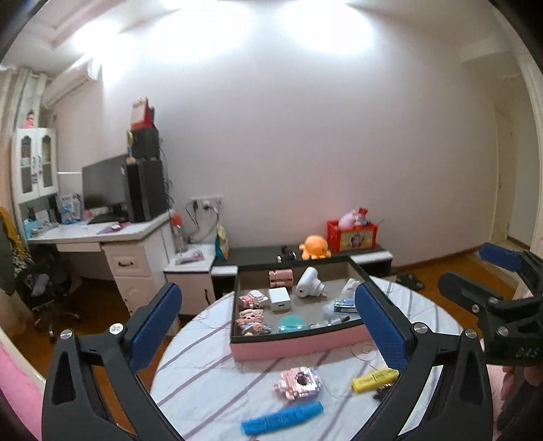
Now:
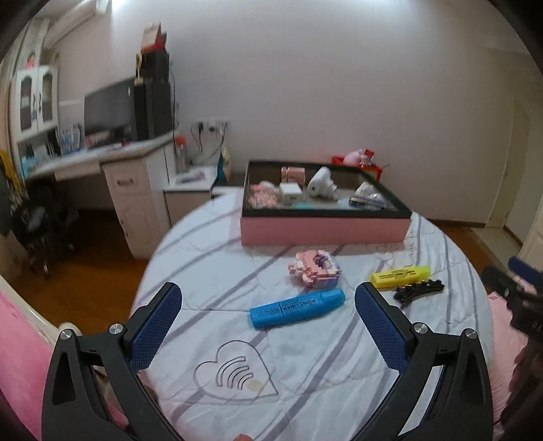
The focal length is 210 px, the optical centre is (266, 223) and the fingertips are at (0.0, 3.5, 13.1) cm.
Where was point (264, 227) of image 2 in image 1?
[252, 349]
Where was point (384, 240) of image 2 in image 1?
[369, 338]
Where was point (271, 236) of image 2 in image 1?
[260, 354]
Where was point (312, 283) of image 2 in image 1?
[294, 399]
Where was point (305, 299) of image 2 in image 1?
[287, 413]
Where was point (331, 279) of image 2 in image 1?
[310, 394]
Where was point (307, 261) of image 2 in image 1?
[289, 380]
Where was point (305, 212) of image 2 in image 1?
[289, 335]
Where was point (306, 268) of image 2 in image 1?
[288, 387]
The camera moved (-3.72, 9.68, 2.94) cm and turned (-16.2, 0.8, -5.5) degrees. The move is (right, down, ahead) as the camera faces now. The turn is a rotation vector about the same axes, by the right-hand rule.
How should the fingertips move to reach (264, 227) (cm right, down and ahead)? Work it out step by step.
Same point in image 1: (252, 349)
Lens distortion: too large to triangulate
Depth by eye ≈ 28.4 cm
Right of the camera = (x - centre x) * depth / focal length = (264 - 266) * 28.4 / 210 = -0.3 cm
Down from the camera = (y - centre y) * depth / focal length = (227 - 223) * 28.4 / 210 = 0.5 cm
Offset = (right, down, depth) - fingertips = (-0.3, 0.5, 28.4) - (0.0, 3.5, 13.1) = (-0.3, -3.0, 15.3) cm
If I closed now, would that point be between the fingertips? no
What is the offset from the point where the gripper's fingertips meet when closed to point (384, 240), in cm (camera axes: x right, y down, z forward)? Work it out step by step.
Same point in image 1: (369, 338)
Lens distortion: too large to triangulate
Depth by eye ≈ 30.7 cm
Right of the camera ≈ 19.4 cm
Down from the camera ≈ 2.7 cm
Offset = (right, down, depth) - fingertips = (19.4, 2.7, 30.7) - (0.0, 3.5, 13.1) = (19.4, -0.8, 17.6) cm
If I closed now, would that point be between the fingertips? no
